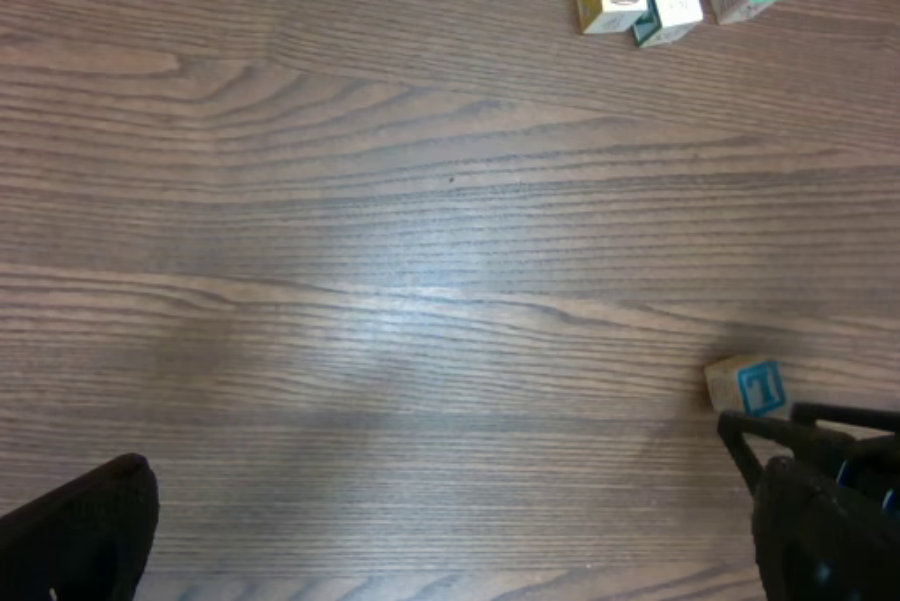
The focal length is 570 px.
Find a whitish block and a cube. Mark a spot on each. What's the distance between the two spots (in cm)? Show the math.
Whitish block: at (613, 13), depth ≈ 34.3 cm
Cube: at (673, 16), depth ≈ 34.8 cm
Difference in the image plane ≈ 3.8 cm
Depth difference = 34.8 - 34.3 = 0.5 cm
Total distance = sqrt(difference in the image plane^2 + depth difference^2) = sqrt(3.8^2 + 0.5^2) = 3.8 cm
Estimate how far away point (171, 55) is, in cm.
31.4
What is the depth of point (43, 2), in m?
0.302
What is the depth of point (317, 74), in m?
0.331
